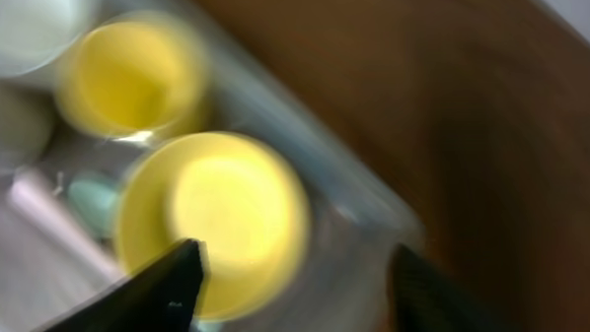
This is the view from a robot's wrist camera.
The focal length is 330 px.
As the gripper's camera sees it, which way, up or down, to aim at the yellow bowl at (130, 92)?
up
Does the yellow bowl at (130, 92) appear on the left or right relative to the tool tip?
left
Compute the distance along the gripper's forward axis from the finger tips to the yellow bowl at (130, 92). (Unit: inches) Digits only.
5.8
